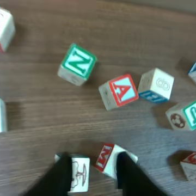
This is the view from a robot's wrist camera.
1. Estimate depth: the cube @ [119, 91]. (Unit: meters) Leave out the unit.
0.189
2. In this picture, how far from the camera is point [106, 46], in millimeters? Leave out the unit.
231
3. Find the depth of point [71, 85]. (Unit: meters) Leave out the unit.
0.204
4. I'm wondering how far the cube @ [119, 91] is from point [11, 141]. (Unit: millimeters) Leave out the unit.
121
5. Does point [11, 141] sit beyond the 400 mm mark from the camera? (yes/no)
No.
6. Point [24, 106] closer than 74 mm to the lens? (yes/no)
No.
